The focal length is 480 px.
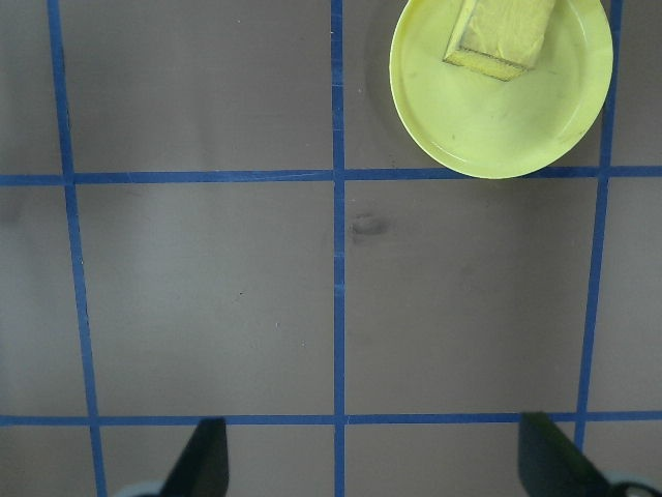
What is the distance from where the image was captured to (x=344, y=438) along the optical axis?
1.568 feet

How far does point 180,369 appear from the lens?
18.30 inches

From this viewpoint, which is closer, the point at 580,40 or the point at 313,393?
the point at 580,40

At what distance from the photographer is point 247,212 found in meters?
0.436

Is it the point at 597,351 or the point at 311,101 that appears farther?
the point at 597,351

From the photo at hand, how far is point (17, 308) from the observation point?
1.487ft

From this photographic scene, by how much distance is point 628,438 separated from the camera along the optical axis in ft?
1.566

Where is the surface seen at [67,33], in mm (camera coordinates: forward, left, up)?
(408, 229, 184)

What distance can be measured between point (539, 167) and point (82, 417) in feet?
1.617

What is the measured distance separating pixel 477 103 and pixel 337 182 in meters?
0.140

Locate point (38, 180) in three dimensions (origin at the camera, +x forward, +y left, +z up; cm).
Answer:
(43.1, 26.8, 6.1)

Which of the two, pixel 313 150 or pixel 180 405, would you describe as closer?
pixel 313 150

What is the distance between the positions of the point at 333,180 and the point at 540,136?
0.185 meters

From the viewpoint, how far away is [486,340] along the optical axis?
0.458 m

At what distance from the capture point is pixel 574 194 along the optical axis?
1.419ft

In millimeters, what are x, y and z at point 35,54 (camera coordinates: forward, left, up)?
(411, 259, 167)

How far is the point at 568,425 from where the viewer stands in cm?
47.5

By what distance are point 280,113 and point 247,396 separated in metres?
0.271

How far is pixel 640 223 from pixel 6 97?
0.580 metres

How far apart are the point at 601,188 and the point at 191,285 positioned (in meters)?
0.386

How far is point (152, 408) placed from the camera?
0.472m
